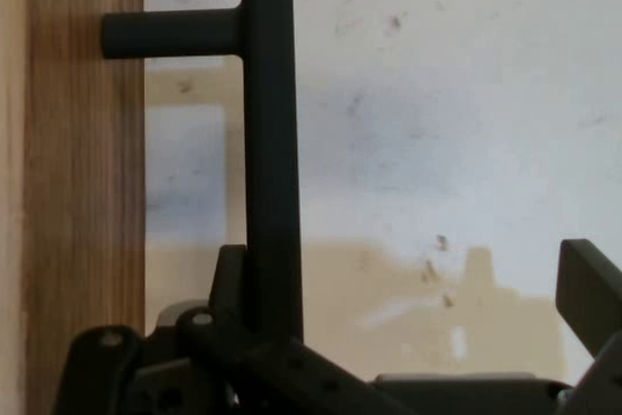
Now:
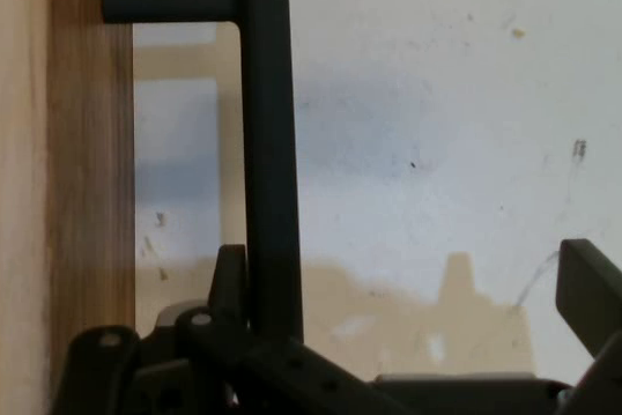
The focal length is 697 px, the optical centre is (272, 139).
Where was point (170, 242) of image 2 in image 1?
[456, 263]
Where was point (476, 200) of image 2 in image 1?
out of view
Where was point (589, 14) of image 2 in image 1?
out of view
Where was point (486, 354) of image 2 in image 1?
out of view
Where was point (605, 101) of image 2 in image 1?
out of view
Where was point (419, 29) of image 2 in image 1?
out of view
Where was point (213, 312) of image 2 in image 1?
on the gripper
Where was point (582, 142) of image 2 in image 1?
out of view
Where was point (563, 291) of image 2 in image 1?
on the gripper
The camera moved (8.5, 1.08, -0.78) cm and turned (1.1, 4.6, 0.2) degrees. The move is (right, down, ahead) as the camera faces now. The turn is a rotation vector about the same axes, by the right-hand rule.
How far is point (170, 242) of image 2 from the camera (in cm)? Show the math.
Match in image 1: (456, 263)
Lens distortion: small
Without the rotation = (456, 263) rotated by (-1.1, -4.6, -0.2) degrees = (398, 274)
Shift in x = 398 − 170 = 228 px
Pixels from centre = 398 − 272 = 126 px
Depth = (focal length × move right − pixels from centre × move ahead) / shift = (697 × 8.5 − 126 × (-0.78)) / 228 = (5924.5 − (-98.28)) / 228 = 6022.78 / 228 = 26.4 cm
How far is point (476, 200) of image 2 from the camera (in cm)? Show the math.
Match in image 1: out of view, so can't triangulate
Depth ≈ 26.6 cm
